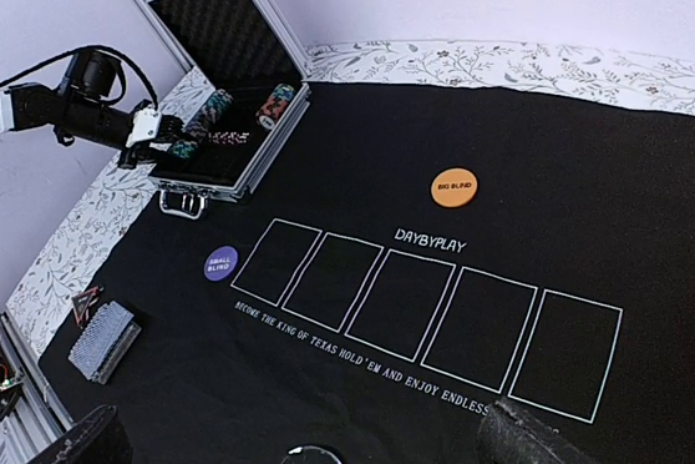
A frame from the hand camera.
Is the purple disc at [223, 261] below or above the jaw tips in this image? Above
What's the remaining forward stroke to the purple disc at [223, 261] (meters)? 0.359 meters
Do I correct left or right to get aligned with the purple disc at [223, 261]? Left
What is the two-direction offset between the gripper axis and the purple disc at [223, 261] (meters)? 0.088 meters to the left, 0.171 meters down
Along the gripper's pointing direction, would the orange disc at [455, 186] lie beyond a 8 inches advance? Yes
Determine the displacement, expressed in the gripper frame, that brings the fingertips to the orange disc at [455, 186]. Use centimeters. 15.9 centimeters to the right, 6.2 centimeters down, 32.1 centimeters forward
